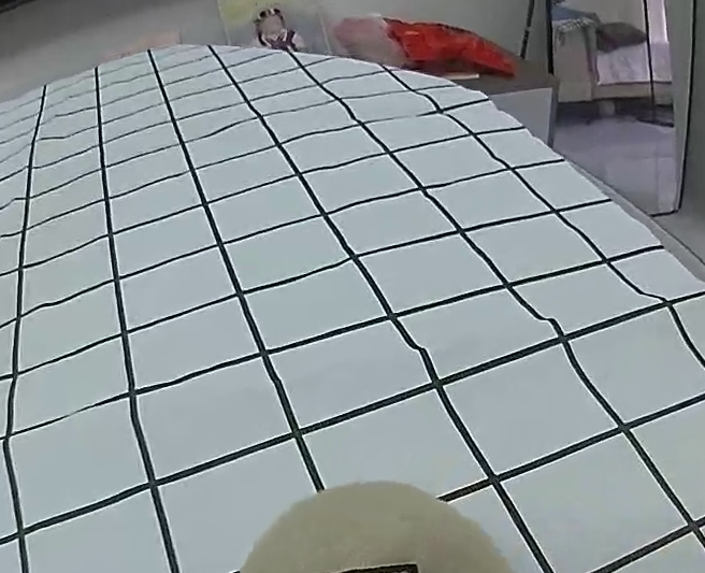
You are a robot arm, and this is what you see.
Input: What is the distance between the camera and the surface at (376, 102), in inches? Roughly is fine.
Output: 15 inches
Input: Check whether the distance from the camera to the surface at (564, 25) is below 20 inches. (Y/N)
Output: N
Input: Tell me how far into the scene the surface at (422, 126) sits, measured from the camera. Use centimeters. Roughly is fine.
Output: 35 centimeters
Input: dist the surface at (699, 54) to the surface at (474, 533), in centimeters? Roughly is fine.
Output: 170 centimeters
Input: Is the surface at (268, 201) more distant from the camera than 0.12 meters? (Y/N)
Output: Y
